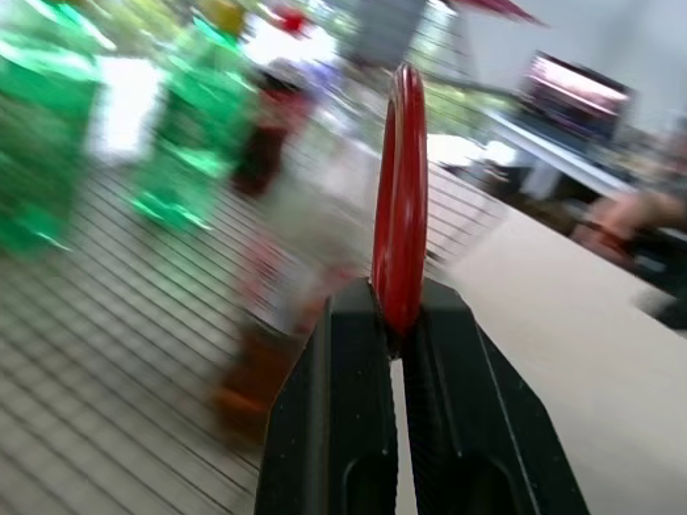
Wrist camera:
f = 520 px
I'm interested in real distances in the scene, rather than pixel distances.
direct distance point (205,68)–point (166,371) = 18.8 cm.
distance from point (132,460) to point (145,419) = 2.3 cm.
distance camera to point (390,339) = 8.0 cm.
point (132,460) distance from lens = 22.2 cm.
